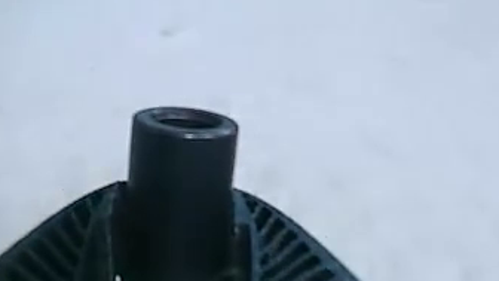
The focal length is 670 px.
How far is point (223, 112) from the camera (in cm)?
29.0
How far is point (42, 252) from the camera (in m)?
0.109
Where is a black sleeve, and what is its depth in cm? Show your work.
Location: (183, 171)
Edges: (122, 210), (234, 227)
Apparent size = √((234 - 122)² + (227 - 210)²) = 113 px
Physical size ≈ 2.1 cm
Distance from the camera = focal length × physical size / apparent size = 670 × 2.1 / 113 = 12.5 cm
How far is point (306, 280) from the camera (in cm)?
10.3
